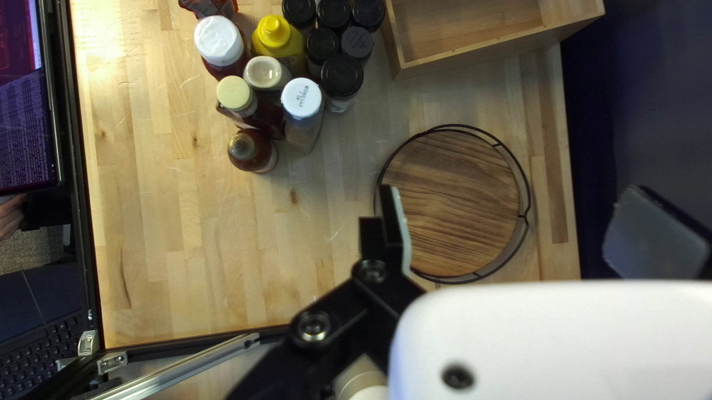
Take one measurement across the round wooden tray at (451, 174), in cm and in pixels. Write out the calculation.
Real size ≈ 22.8 cm
Edge pixels: (431, 132), (480, 269)
Apparent size = √((480 - 431)² + (269 - 132)²) = 145 px
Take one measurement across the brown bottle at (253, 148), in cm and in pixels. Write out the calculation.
Real size ≈ 5.1 cm
Edge pixels: (246, 171), (259, 132)
Apparent size = √((259 - 246)² + (171 - 132)²) = 41 px
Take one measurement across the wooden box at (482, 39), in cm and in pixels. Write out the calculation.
Real size ≈ 27.3 cm
Edge pixels: (384, 39), (562, 39)
Apparent size = 562 - 384 = 178 px
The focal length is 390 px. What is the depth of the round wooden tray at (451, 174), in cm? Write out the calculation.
Depth = focal length · real size / apparent size = 390 · 22.8 / 145 = 61.3 cm
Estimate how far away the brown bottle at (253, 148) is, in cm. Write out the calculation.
Depth = focal length · real size / apparent size = 390 · 5.1 / 41 = 48.5 cm
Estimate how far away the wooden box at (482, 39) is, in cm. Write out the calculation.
Depth = focal length · real size / apparent size = 390 · 27.3 / 178 = 59.8 cm
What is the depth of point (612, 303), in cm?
7.6
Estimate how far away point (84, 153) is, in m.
0.592
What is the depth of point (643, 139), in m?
0.695
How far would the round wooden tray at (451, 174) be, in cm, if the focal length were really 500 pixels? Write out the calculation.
Depth = focal length · real size / apparent size = 500 · 22.8 / 145 = 78.6 cm
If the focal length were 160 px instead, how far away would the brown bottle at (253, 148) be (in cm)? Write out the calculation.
Depth = focal length · real size / apparent size = 160 · 5.1 / 41 = 19.9 cm
